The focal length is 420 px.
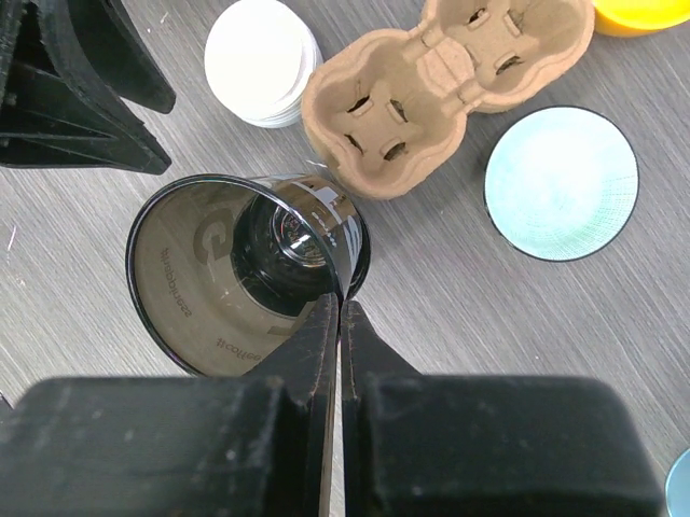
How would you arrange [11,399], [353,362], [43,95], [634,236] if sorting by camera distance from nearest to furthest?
[353,362], [43,95], [634,236], [11,399]

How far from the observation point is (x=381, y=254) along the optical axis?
0.37m

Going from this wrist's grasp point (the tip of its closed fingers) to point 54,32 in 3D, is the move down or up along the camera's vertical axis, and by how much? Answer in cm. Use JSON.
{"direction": "up", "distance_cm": 9.2}

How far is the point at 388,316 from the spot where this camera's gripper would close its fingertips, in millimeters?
233

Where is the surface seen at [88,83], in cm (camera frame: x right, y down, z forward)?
(-10.3, -7.0, 16.7)

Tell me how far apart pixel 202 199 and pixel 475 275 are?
0.857 ft

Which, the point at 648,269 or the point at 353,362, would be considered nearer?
the point at 353,362

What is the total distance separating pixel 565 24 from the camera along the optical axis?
0.30m

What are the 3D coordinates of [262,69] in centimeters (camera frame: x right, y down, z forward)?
(-6.5, -14.5, 32.3)

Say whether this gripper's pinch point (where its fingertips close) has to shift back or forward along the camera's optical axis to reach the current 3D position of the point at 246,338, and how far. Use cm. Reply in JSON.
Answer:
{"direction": "forward", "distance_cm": 3.9}

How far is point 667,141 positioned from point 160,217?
402 millimetres

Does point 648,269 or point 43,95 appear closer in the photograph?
point 43,95

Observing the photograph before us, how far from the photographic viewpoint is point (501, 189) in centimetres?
33.0

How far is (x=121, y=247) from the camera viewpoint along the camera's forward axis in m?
0.38

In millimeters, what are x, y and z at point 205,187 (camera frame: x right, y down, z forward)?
(-57, -28, 170)

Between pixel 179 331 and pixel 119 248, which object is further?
pixel 119 248

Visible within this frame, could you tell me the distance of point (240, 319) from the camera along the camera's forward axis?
195 mm

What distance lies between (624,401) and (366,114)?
0.34m

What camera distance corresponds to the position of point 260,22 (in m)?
0.32

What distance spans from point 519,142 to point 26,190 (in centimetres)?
42.8

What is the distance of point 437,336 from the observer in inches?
14.81

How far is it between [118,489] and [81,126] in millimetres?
208

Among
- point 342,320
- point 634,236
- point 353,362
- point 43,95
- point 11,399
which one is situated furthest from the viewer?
point 11,399

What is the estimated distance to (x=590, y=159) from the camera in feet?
1.07

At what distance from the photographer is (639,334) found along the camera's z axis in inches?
14.47

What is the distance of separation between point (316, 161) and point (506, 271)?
192mm

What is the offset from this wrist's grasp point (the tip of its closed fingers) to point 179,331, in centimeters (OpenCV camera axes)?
(-6.6, 1.2, 2.4)
